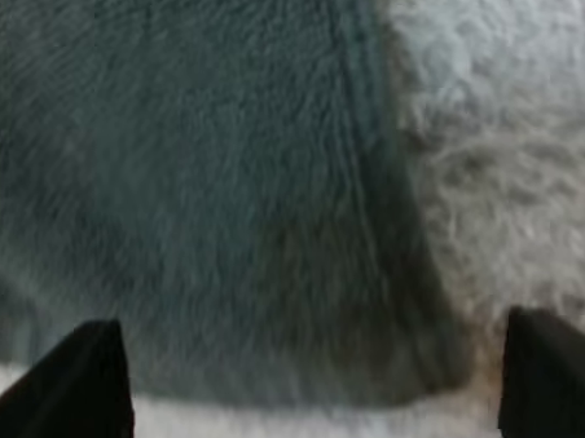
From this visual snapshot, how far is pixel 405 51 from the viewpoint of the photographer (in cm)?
12.8

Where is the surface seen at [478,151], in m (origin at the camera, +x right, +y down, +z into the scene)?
(0.029, -0.011, 0.126)

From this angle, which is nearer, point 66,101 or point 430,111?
point 430,111

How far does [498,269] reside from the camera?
13.0cm

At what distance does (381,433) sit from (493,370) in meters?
0.03

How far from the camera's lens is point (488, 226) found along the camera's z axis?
12.9cm

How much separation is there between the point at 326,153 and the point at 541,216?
0.04 meters

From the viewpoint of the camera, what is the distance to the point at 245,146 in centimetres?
14.8

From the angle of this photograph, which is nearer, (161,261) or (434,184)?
(434,184)

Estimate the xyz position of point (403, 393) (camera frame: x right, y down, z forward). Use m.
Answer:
(0.020, 0.032, 0.148)

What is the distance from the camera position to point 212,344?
0.17m

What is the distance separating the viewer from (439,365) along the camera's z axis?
14.2 centimetres

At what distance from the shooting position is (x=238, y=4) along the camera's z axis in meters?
0.14

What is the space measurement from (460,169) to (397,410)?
4.9cm

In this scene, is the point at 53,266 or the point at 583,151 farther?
the point at 53,266

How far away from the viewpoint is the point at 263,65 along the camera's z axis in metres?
0.14

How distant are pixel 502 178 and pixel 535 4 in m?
0.03

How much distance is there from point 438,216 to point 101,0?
0.256ft

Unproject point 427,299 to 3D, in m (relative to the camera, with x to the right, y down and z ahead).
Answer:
(0.024, 0.014, 0.139)

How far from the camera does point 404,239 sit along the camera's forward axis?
0.14 m

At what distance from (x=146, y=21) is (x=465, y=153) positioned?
65 mm
